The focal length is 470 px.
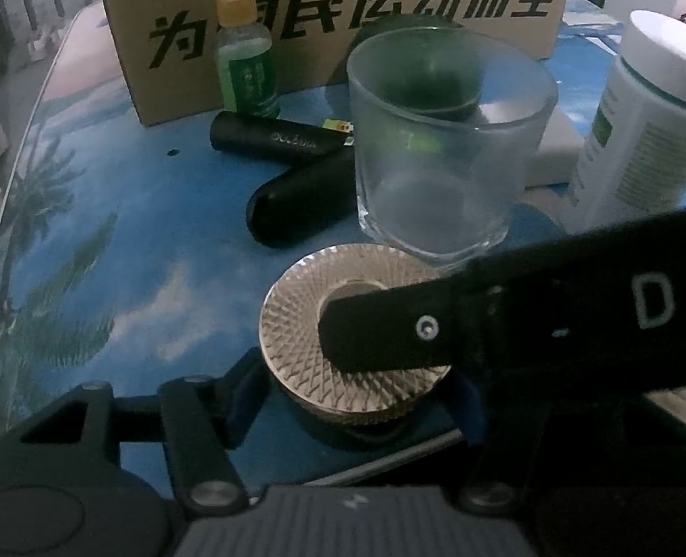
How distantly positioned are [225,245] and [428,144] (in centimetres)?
10.8

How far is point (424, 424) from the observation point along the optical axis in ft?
0.519

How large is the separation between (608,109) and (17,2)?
2444 millimetres

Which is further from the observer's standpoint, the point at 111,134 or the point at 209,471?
the point at 111,134

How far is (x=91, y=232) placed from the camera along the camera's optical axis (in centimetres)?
21.7

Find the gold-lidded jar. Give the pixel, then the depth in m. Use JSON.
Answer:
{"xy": [299, 343], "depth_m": 0.125}

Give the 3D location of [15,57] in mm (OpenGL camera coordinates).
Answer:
(-1466, 947, -1513)

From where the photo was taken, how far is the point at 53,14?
5.317ft

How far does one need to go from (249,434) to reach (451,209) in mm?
111

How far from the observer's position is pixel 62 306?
0.190m

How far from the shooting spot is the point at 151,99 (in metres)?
0.254

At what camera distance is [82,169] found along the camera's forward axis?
25.0 cm

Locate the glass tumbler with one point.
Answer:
[446,147]

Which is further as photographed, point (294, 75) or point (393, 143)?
point (294, 75)

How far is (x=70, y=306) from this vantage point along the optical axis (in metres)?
0.190

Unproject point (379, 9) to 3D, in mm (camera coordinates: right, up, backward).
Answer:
(22, 163, -249)

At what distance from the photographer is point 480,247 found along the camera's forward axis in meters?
0.194

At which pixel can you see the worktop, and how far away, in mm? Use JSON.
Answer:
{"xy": [131, 272], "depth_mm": 201}

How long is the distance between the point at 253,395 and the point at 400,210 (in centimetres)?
9.3

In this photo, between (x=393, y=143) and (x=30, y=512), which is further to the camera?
(x=393, y=143)
